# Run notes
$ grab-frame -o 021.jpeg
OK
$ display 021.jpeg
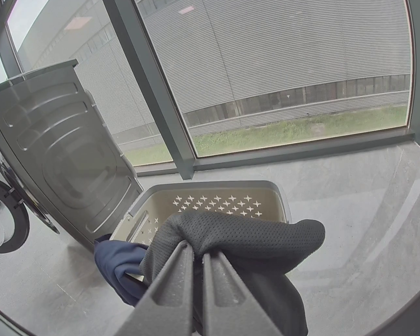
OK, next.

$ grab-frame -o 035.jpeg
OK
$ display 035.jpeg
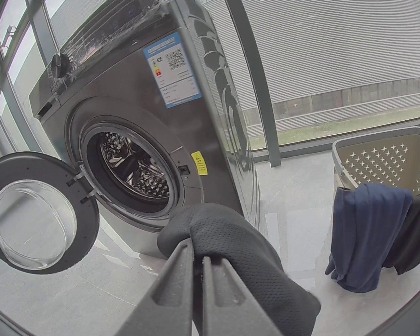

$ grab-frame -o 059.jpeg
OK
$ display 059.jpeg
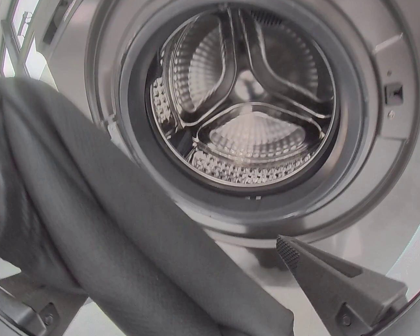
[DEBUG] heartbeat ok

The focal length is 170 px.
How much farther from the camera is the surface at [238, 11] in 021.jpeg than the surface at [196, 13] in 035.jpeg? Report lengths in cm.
29.6 cm

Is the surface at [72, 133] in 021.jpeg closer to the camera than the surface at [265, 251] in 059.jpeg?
no

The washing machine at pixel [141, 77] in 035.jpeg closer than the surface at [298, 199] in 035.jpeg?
yes

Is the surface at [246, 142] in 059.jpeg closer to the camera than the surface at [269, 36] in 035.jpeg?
yes

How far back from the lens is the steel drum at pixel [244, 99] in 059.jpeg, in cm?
around 43.3 cm

